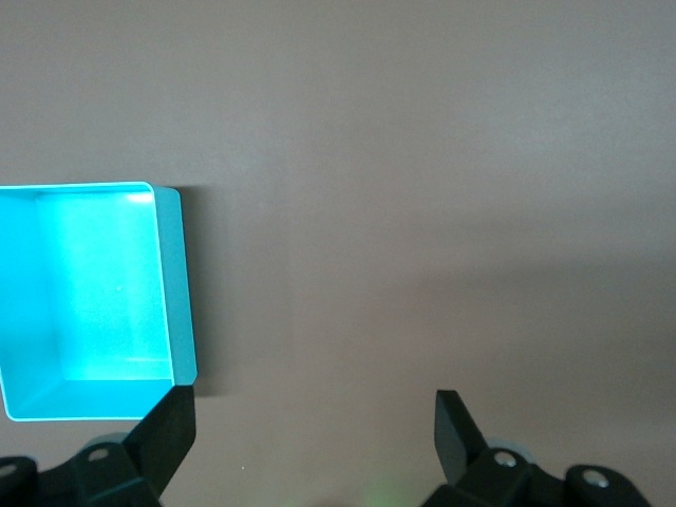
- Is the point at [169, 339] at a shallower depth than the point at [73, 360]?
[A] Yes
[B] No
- A
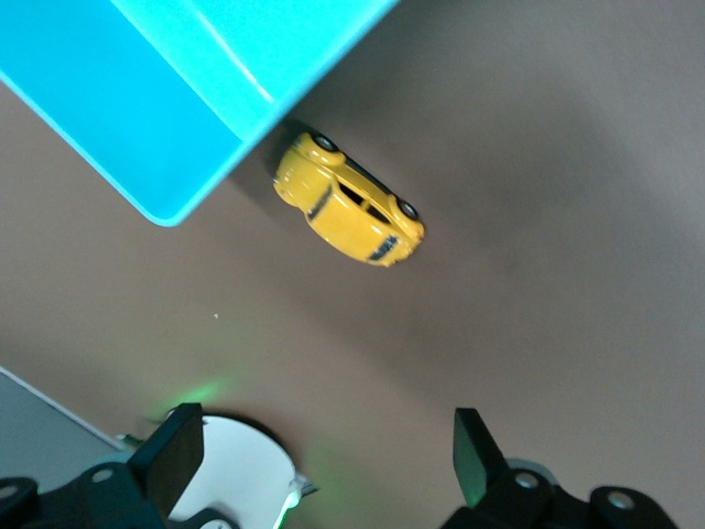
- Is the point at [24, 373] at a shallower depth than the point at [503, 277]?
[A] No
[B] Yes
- A
